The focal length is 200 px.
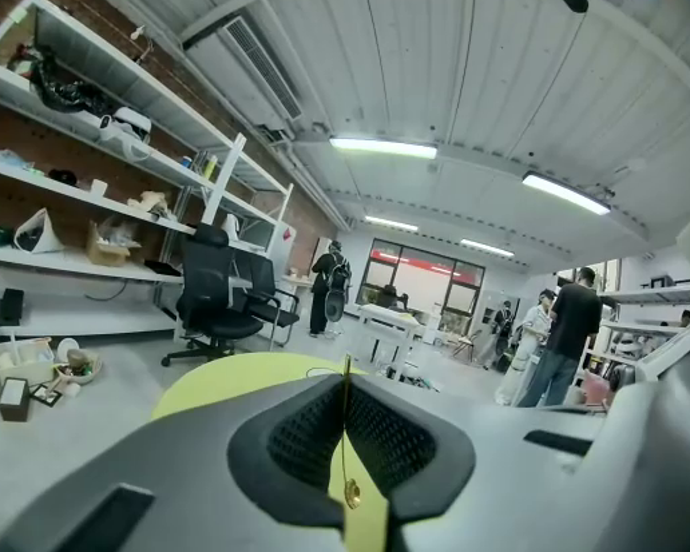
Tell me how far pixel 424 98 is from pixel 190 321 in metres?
3.290

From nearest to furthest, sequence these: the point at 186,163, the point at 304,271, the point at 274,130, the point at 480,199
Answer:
the point at 186,163, the point at 274,130, the point at 480,199, the point at 304,271

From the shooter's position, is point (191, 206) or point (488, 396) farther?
point (488, 396)

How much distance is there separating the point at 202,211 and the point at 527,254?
25.908 feet

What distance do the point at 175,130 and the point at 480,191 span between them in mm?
4738

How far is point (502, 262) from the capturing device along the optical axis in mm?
5736

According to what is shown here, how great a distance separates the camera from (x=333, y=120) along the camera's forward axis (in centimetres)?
267.6

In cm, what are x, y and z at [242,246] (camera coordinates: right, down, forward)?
(-130.2, -37.7, 240.4)

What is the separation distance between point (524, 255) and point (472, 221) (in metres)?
2.592

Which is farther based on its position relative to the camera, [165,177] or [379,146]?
[379,146]

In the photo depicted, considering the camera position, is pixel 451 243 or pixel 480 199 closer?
pixel 480 199

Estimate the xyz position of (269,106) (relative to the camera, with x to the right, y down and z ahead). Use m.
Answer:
(-0.980, -2.233, 2.099)

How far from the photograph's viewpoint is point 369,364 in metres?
3.094

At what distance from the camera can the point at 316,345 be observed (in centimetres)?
329.9

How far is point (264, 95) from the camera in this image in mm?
1943

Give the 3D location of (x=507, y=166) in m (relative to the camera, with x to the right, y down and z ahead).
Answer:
(2.265, -1.527, 2.182)

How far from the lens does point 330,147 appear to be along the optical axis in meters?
3.413

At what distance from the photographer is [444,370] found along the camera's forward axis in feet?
12.411

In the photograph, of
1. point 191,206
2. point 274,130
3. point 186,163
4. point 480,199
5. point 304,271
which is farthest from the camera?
point 304,271

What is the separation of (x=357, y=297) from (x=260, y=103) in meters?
5.712

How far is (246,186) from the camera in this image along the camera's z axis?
296.6cm

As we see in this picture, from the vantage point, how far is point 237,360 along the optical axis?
0.523 meters

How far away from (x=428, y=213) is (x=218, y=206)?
4511mm
